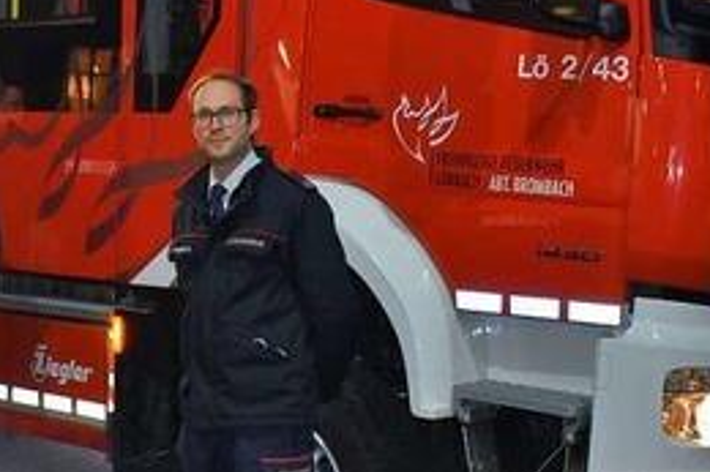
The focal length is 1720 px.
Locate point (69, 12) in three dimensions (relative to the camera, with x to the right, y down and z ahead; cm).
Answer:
(-98, -77, 589)

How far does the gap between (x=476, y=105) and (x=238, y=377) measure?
45.0 inches

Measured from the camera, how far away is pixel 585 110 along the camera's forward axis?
4.79 meters

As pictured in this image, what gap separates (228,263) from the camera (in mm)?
4397

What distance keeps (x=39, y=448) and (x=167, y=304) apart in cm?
314

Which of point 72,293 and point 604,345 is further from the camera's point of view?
point 72,293

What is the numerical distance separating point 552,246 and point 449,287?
13.9 inches

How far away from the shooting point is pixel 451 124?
198 inches

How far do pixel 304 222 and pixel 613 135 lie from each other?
3.06 ft

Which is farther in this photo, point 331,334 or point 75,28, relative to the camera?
point 75,28

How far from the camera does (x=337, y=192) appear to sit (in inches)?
204

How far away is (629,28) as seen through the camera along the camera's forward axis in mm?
4718

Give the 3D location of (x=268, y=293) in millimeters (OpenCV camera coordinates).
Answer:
(-218, 146, 4376)

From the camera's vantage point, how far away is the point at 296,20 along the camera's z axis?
5.29 metres

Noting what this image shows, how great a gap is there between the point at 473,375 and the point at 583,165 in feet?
2.26

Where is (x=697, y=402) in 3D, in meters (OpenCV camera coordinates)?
(0.91, 0.45, 4.74)

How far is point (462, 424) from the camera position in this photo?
4.92 m

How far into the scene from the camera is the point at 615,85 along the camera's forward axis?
4741 mm

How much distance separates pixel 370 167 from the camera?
518 cm

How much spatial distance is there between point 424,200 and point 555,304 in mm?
507

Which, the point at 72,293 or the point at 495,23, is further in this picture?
the point at 72,293
